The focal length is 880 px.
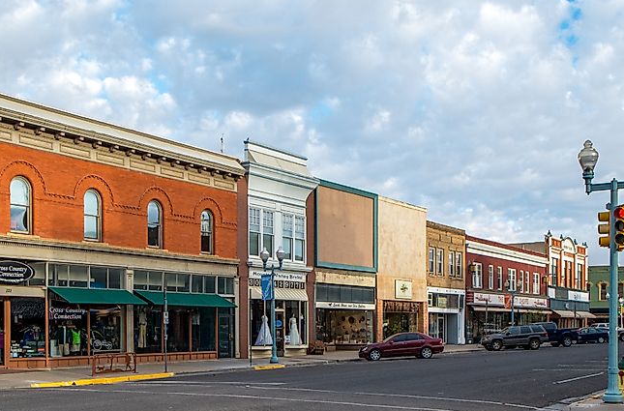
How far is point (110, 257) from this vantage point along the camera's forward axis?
3380 cm

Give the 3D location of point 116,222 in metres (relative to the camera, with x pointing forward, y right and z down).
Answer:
(34.47, -7.65, 0.68)

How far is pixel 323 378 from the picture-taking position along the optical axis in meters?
28.0

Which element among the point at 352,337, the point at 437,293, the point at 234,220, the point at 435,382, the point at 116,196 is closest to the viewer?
the point at 435,382

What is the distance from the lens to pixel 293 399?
20251 mm

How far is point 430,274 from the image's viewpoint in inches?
2414

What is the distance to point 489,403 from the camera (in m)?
20.7

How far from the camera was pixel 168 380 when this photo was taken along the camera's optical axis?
27.9 m

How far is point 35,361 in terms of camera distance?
30.4 m

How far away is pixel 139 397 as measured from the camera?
67.5 ft

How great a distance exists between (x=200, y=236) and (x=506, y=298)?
40.7 meters

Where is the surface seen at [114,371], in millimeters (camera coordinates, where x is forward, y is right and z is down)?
(30117, -6782, 5717)

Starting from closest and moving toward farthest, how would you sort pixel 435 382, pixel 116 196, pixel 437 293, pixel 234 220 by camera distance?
pixel 435 382 < pixel 116 196 < pixel 234 220 < pixel 437 293

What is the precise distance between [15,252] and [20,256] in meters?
0.23

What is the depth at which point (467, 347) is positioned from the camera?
59650mm

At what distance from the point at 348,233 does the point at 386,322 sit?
25.3ft

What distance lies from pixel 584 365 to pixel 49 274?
2164 cm

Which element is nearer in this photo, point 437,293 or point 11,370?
point 11,370

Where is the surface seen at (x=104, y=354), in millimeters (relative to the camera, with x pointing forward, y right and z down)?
(33166, -7832, 5635)

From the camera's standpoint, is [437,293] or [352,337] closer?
[352,337]

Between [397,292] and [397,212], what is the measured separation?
16.8 feet

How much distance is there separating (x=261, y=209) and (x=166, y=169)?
7167mm

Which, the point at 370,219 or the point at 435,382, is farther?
the point at 370,219
